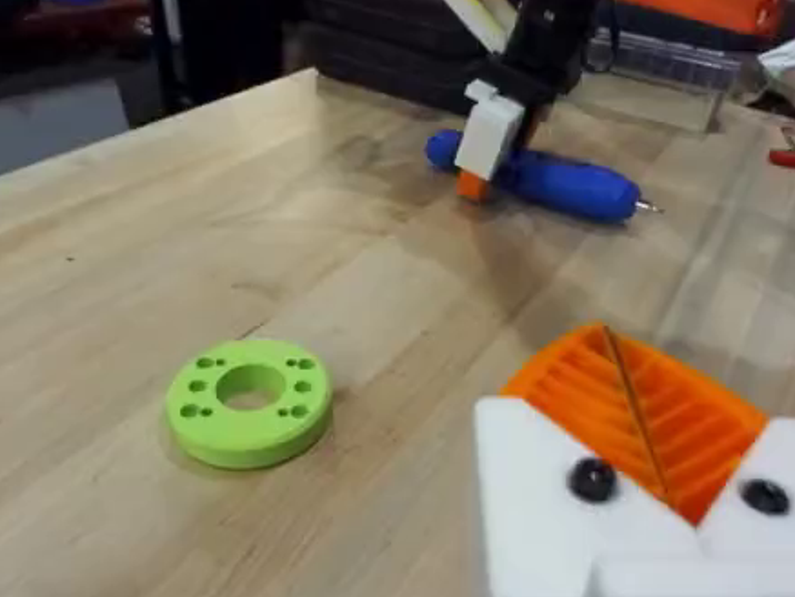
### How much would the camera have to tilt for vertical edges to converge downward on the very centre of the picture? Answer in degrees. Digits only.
54

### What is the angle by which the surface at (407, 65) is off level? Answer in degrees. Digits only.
87

